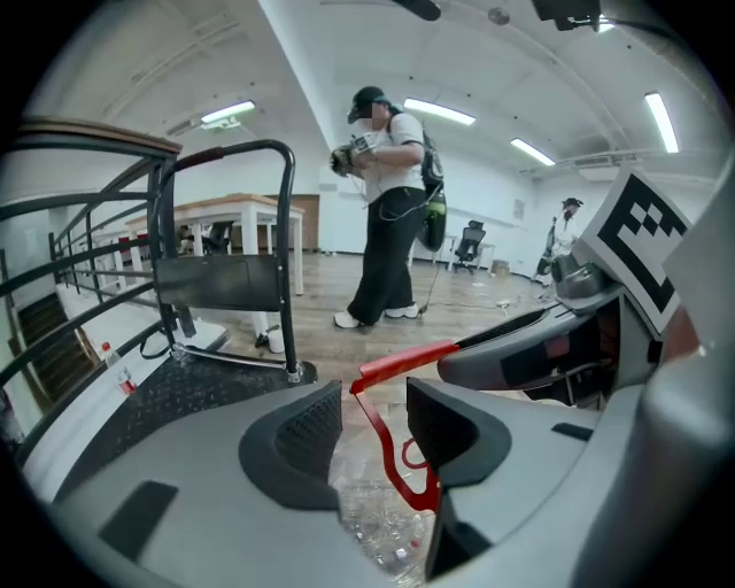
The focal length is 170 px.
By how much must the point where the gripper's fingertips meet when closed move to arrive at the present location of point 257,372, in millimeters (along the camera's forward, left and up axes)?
(348, 369, -185)

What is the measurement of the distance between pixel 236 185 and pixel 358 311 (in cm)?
497.2

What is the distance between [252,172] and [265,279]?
4.96 metres

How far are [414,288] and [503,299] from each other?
4.152 ft

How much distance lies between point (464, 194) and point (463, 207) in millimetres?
319

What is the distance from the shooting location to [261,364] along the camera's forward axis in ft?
1.51

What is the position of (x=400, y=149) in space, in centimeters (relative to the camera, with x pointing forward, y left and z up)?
(65.1, -11.6, 66.1)

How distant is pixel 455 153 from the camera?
327.2 cm

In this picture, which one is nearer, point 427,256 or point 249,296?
point 249,296

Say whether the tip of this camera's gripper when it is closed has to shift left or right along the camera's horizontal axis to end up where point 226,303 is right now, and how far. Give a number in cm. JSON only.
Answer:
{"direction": "left", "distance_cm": 38.4}

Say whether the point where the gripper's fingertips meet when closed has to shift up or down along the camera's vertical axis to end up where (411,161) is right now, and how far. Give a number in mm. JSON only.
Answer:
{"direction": "up", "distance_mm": 676}

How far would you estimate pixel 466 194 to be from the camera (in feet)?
12.11

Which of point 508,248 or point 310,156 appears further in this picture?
point 508,248

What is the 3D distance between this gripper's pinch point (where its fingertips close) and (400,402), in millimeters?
633

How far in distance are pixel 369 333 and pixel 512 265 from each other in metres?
5.49

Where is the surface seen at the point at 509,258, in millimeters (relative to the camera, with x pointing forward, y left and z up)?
(4360, -3973, 1092)

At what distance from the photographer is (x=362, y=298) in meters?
1.03

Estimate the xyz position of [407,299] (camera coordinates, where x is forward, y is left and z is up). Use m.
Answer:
(1.255, -0.237, -0.024)

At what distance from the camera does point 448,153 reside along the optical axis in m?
3.28

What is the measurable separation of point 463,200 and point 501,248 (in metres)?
1.80

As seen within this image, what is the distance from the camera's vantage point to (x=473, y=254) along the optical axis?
131.78 inches

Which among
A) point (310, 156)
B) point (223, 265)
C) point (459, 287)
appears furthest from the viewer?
point (310, 156)

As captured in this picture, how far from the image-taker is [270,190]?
346.2 centimetres

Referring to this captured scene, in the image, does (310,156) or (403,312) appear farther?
(310,156)

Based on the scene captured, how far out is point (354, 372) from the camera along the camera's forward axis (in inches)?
29.26

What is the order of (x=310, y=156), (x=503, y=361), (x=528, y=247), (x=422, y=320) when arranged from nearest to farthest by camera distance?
(x=503, y=361) < (x=422, y=320) < (x=310, y=156) < (x=528, y=247)

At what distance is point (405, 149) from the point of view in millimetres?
645
